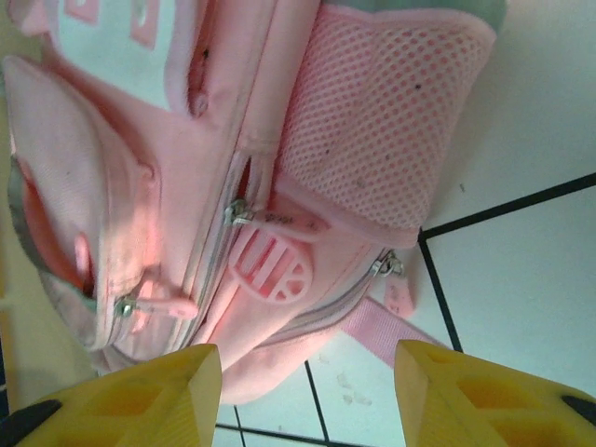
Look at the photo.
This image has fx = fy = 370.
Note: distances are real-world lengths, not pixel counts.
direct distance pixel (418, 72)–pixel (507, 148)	2 inches
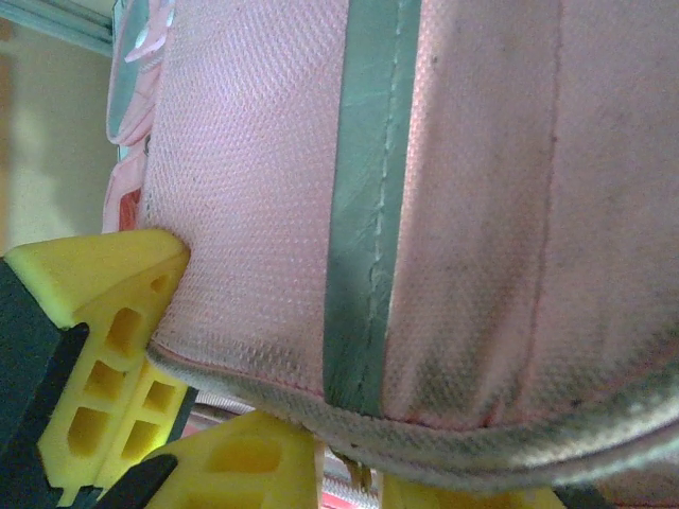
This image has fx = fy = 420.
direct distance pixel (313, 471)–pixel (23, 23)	28 inches
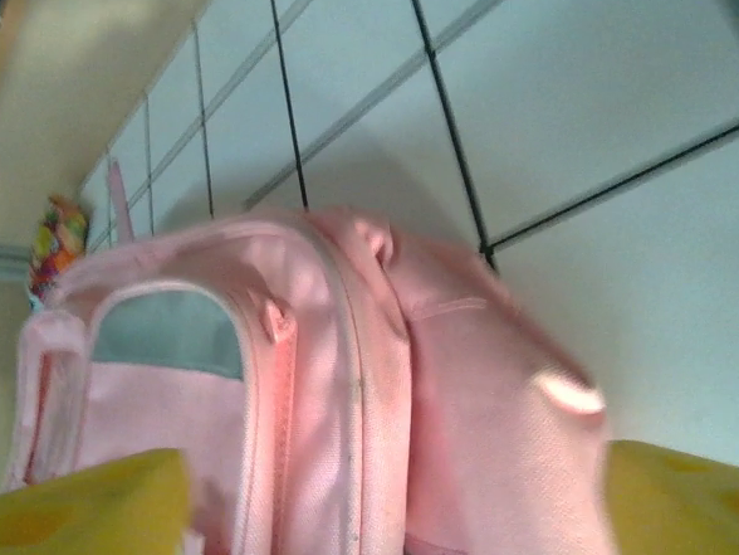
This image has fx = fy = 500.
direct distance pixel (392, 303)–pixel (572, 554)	3 inches
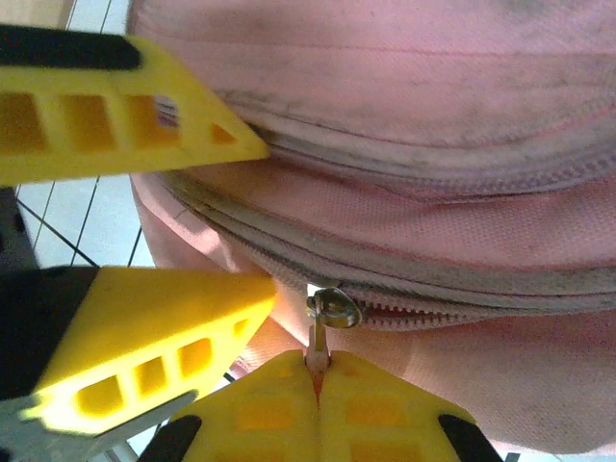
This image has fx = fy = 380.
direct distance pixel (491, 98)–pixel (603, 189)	1 inch
